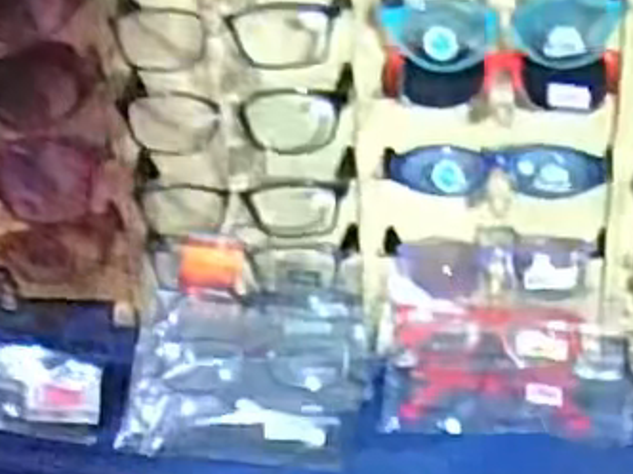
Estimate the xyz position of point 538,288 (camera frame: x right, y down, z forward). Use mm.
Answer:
(134, 31, 738)

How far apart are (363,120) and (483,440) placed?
8.32 inches

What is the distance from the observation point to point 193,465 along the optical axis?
2.494 feet

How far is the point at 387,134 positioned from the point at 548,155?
9.7 cm

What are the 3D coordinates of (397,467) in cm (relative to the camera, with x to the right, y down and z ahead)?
(5.0, 14.4, 75.2)

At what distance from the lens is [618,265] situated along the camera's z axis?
2.490ft

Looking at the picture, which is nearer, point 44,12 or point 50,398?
point 44,12

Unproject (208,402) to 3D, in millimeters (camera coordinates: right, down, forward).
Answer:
(-69, 107, 766)

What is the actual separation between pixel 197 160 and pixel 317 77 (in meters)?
0.09

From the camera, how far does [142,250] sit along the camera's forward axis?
2.615 feet

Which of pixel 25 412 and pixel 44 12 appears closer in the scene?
pixel 44 12

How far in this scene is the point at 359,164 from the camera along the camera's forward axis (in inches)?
29.76

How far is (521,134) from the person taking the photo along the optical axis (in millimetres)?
733

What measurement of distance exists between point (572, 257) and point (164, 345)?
267 millimetres

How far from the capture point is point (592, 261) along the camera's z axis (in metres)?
0.76

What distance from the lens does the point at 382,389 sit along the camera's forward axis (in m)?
0.77

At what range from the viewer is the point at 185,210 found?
78.8 centimetres

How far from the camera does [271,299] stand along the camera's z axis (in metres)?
0.78

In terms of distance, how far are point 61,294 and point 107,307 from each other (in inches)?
1.33

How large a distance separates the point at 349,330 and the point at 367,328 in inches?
0.44
